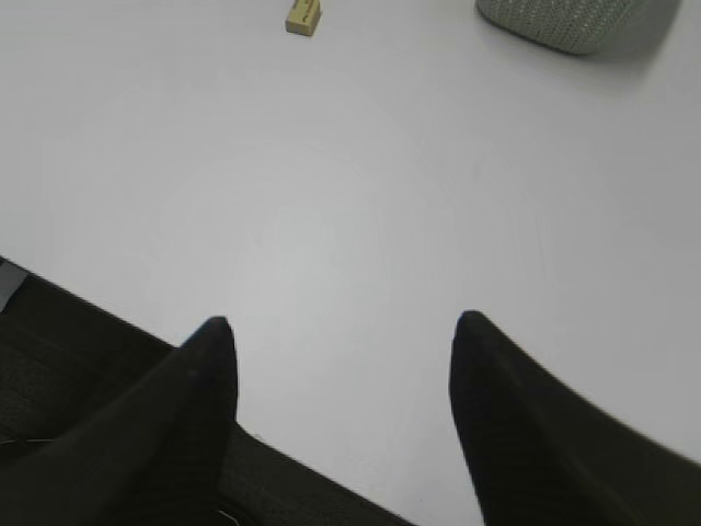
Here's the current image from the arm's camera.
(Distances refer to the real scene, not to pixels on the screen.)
The segment joining the point at x=34, y=255 and the point at x=408, y=135 has a length of 27 centimetres.
The point at x=250, y=102 lies at roughly 41 centimetres from the camera.
Measured point to point, the point at x=106, y=315 and the point at x=664, y=226 are 38 centimetres apart.
The z-distance from the camera to the point at x=106, y=315 is 34 centimetres.
Looking through the camera, the point at x=664, y=226 is about 38 centimetres away.
The camera sees the point at x=408, y=135 at a depth of 40 centimetres.
